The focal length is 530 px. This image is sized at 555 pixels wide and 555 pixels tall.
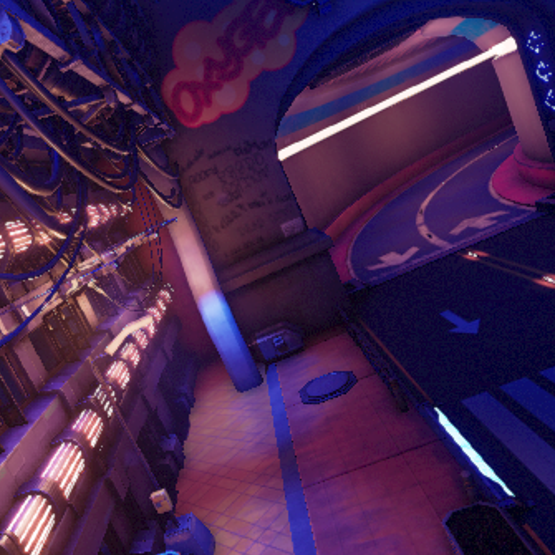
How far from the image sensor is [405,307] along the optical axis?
24.5m

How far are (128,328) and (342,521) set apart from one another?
21.7ft

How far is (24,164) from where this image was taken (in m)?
17.0

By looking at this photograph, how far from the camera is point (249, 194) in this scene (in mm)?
24243

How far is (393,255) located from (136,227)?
618 inches

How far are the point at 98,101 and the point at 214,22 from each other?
14509 mm

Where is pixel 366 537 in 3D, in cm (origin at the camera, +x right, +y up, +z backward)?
(184, -561, -1158)

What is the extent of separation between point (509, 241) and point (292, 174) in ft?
60.6

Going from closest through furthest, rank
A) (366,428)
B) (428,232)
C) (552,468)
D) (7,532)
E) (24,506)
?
(7,532) < (24,506) < (552,468) < (366,428) < (428,232)

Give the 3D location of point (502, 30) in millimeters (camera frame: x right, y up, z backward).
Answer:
(11143, 12547, -30633)

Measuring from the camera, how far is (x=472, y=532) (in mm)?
9756

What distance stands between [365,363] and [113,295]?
33.1 feet

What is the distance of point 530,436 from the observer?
1331cm

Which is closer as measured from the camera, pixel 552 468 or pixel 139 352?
pixel 552 468

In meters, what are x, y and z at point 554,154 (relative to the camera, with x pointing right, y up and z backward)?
(13.49, 6.02, -30.08)

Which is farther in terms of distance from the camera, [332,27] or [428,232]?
[428,232]

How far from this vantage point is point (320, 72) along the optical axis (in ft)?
92.2

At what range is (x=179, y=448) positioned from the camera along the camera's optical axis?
18015 mm

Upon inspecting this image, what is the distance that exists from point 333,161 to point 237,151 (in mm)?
28048

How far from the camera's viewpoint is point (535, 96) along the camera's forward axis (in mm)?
29443

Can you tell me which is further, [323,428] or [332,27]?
[332,27]

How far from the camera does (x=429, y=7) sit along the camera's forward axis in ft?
85.4

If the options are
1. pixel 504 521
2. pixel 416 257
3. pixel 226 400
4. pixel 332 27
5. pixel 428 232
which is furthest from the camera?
pixel 428 232
